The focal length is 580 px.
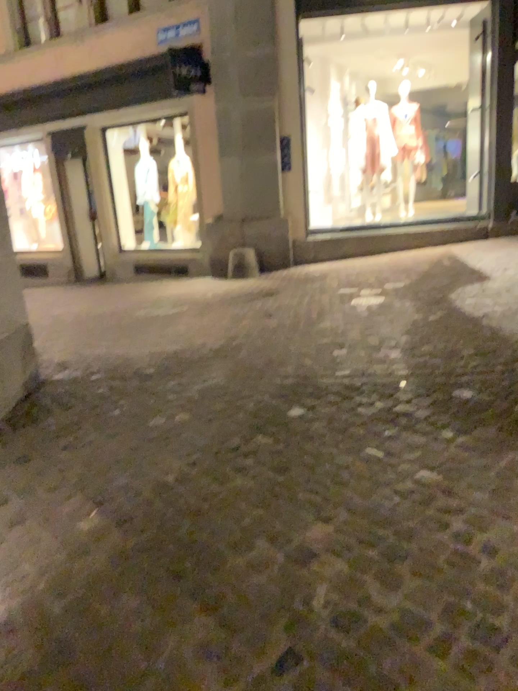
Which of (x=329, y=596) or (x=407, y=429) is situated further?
(x=407, y=429)

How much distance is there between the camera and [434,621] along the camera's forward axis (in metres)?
1.55

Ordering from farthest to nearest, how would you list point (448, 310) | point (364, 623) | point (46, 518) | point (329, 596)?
point (448, 310) → point (46, 518) → point (329, 596) → point (364, 623)

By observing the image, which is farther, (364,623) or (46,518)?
(46,518)

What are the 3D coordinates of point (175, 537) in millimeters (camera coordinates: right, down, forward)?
(-296, 714, 2070)

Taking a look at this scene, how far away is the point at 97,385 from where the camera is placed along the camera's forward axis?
3717mm

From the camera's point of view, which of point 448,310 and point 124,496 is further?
point 448,310

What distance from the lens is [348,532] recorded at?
196cm

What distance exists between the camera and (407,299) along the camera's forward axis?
461 cm

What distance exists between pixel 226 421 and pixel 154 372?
1089mm

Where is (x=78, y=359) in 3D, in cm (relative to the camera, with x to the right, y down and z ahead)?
(-131, 15, 421)

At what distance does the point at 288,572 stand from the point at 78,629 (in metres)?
0.66

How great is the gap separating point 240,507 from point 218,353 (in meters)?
1.98

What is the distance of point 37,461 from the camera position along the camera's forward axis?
111 inches

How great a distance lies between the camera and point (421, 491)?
6.93 ft

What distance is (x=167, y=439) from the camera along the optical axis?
2.81 m

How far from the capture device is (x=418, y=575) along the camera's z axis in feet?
5.65

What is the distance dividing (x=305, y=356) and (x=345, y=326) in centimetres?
59

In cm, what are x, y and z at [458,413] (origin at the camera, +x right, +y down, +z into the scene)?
(93, 35, 268)

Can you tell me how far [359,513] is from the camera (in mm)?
2045

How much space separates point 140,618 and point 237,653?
0.34 metres

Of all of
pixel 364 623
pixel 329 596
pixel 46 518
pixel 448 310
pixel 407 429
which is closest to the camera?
pixel 364 623

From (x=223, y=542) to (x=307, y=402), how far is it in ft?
3.80
